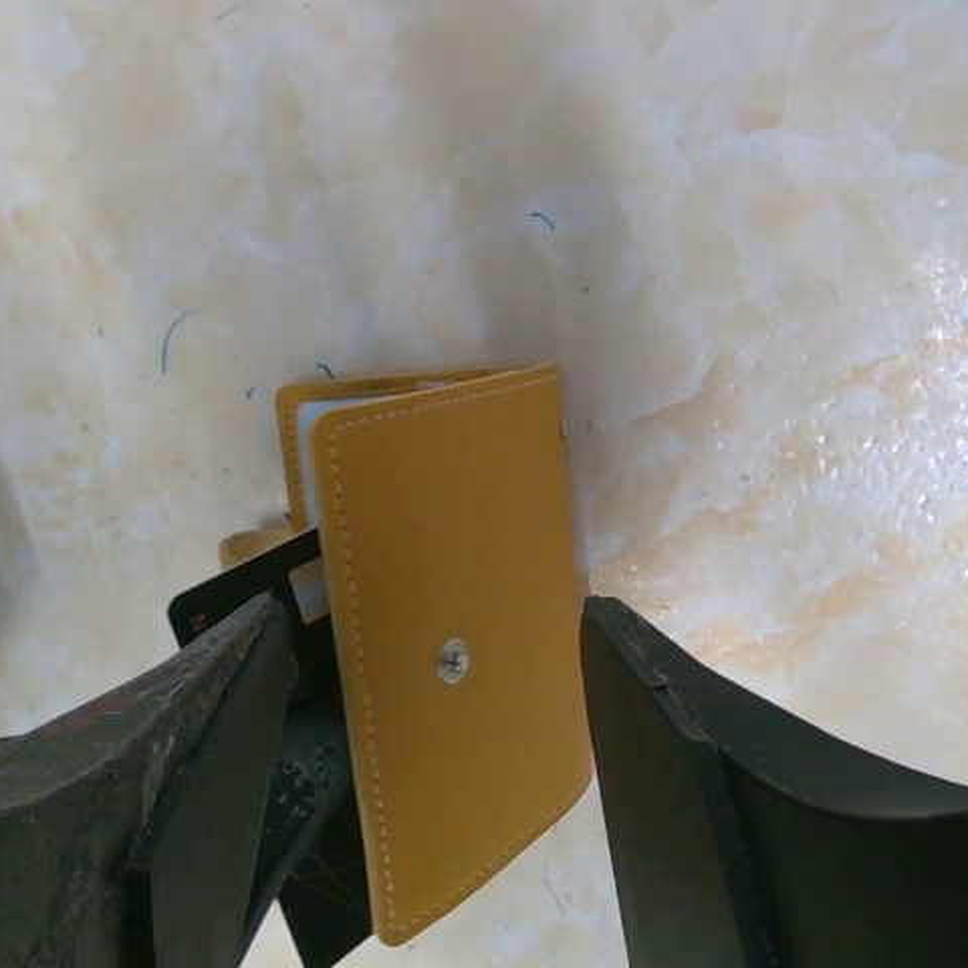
How far is the card holder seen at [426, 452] displaced sideways from the gripper fingers?
My estimate is 0.1 inches left.
